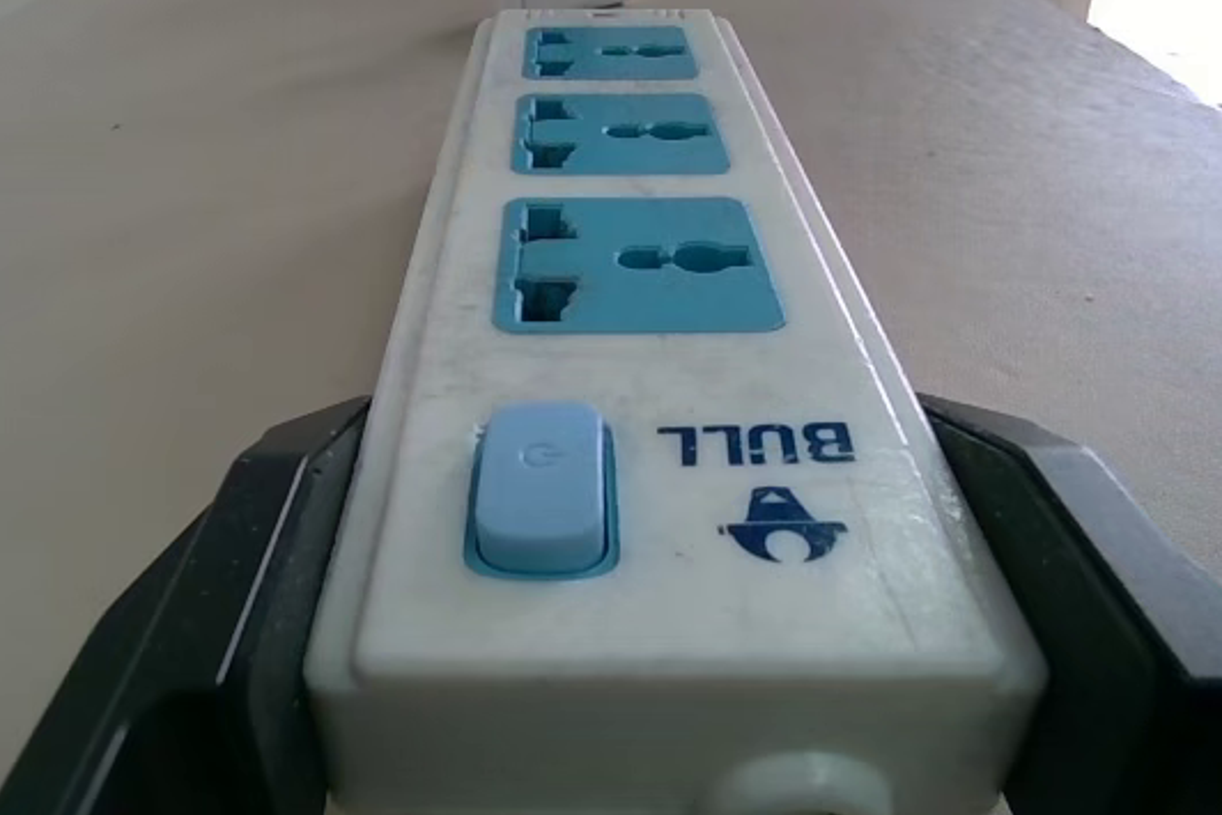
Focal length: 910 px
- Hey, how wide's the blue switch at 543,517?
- 1.2 centimeters.
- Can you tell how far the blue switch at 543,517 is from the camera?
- 7.5 centimeters.
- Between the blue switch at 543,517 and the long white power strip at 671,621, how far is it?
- 1.3 centimeters.
